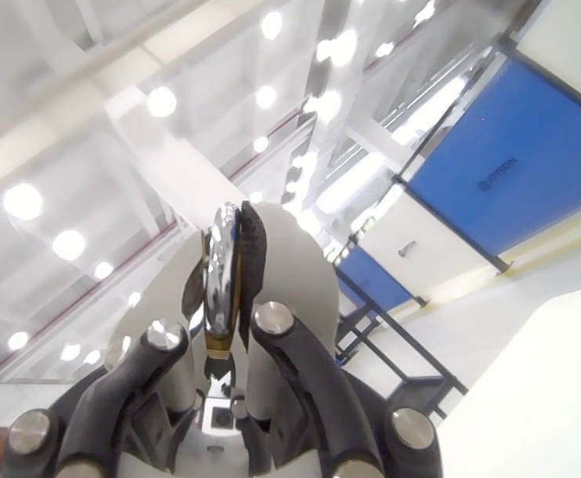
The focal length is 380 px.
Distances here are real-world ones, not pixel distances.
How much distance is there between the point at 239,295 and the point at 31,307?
432.2 cm

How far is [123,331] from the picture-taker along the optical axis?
87 millimetres

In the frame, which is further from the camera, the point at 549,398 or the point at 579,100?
the point at 579,100

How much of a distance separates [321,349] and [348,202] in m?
5.189

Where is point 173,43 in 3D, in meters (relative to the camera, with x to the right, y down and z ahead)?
(-0.679, -1.141, 2.086)

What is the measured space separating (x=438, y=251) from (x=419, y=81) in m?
2.168

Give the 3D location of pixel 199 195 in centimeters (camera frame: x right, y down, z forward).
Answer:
(-56.7, -26.0, 225.3)

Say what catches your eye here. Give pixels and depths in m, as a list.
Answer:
- lock (217,286): 0.097 m

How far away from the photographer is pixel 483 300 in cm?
327.9

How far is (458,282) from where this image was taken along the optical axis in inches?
155.41

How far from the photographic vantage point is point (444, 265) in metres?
3.888

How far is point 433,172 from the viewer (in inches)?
127.36

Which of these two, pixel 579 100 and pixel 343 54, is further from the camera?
pixel 343 54

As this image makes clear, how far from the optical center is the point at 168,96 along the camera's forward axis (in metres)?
2.605

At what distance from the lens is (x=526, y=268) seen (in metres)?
3.057

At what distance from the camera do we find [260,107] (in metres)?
3.677

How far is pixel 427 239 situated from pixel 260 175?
197.6cm

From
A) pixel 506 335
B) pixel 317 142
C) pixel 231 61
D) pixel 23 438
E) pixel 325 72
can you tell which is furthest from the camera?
pixel 317 142
